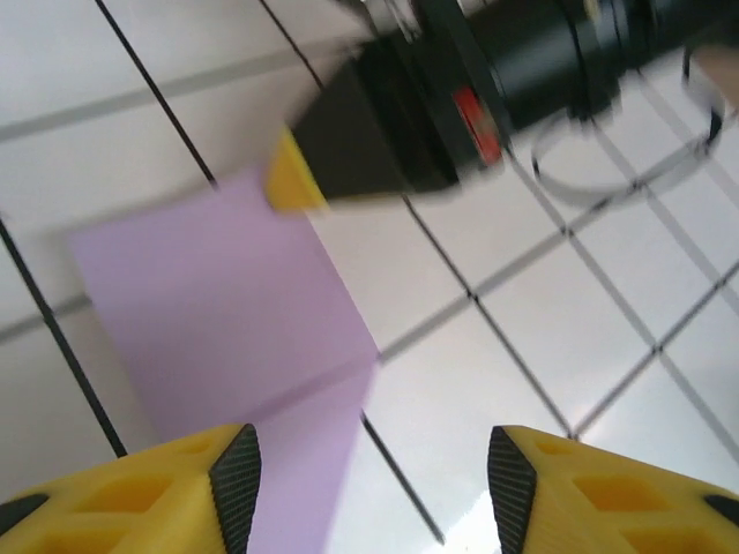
Determine whether point <464, 149> is positioned farther from the camera than point <187, 110>. -> no
Can you measure point <678, 192> to point <164, 352>? Use a full sentence. -> The actual distance between point <678, 192> and point <164, 352> is close to 0.407m.
How far back from the lens is point <701, 31>? Use a full sentence. -> Seen from the camera, point <701, 31> lies at a depth of 0.154m.
how far away is point <157, 214> from the camera in this shot
Use a full sentence. -> Point <157, 214> sits 0.239m from the camera.
